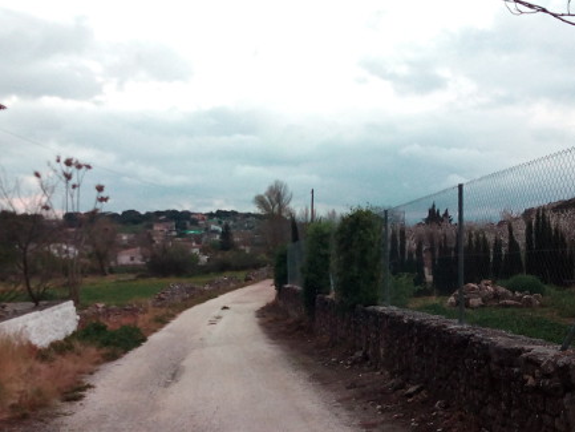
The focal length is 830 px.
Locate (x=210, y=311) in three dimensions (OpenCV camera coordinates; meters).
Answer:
(-3.06, 3.83, 33.33)

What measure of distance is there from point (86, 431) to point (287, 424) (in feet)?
7.16

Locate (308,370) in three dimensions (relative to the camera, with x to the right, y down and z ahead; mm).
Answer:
(362, 2616, 14053)

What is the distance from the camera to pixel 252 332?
22.6 meters

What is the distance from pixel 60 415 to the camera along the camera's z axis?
33.6ft

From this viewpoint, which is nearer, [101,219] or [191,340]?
[191,340]

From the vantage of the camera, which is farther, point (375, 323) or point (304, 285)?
point (304, 285)

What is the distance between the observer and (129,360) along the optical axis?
16.5 metres

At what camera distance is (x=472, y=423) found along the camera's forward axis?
780 centimetres

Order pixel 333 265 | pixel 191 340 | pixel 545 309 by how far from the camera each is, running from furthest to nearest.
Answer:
pixel 191 340
pixel 333 265
pixel 545 309

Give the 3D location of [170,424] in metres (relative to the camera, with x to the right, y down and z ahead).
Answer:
(-1.30, 2.33, 9.29)

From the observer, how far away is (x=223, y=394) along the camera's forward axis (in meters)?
11.5

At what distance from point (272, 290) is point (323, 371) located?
3378 cm

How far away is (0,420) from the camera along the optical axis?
382 inches

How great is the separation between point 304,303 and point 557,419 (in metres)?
15.6

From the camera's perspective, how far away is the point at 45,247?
25.2m

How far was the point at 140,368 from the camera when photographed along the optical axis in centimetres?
1510

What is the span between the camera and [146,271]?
241ft

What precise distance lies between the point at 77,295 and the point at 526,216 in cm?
2686

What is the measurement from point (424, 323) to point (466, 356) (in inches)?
69.9

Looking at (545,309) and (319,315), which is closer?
(545,309)

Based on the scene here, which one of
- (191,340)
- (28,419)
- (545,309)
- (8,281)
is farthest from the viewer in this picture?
(8,281)

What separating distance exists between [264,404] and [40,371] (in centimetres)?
427
